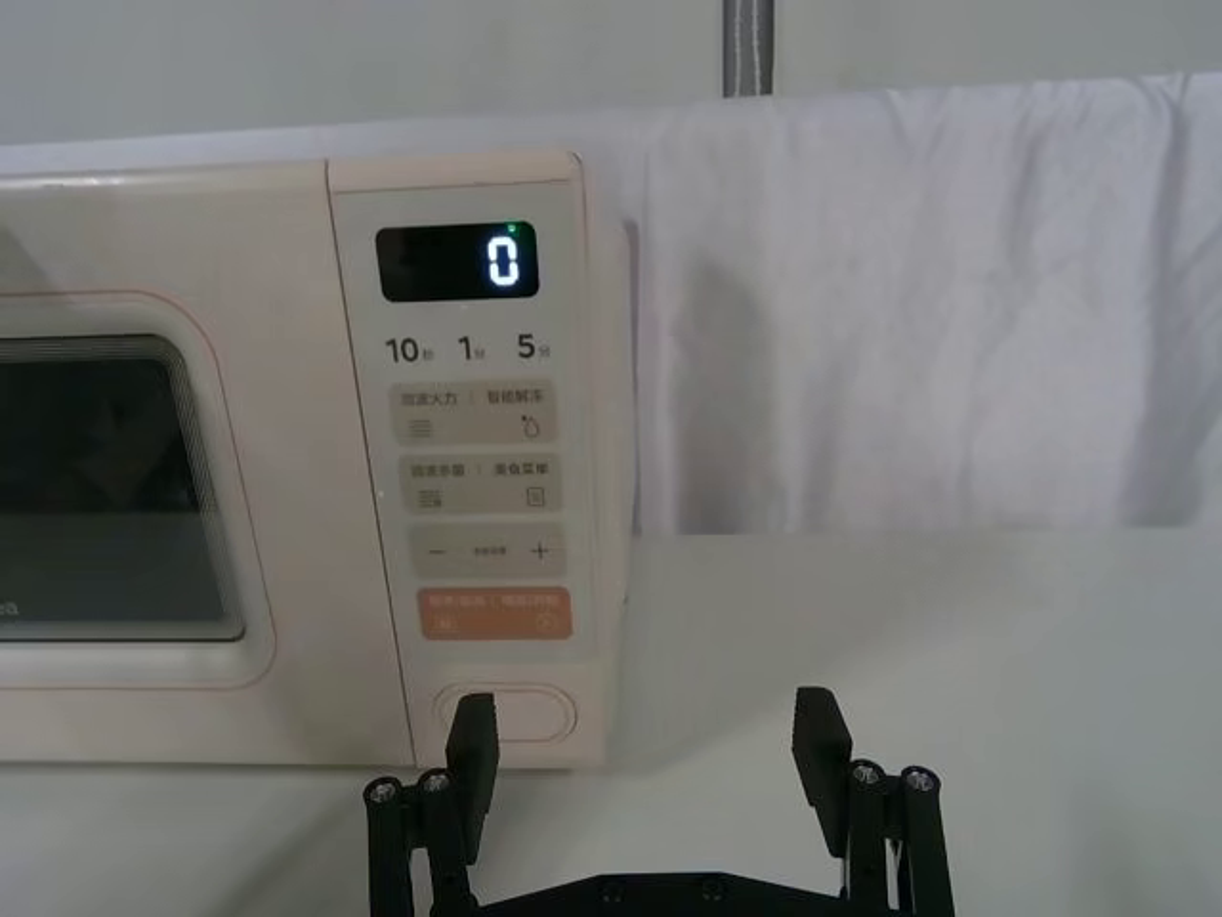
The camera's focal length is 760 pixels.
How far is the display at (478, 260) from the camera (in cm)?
25.0
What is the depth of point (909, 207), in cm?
55.1
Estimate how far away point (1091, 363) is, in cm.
57.8
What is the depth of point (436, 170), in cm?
23.6
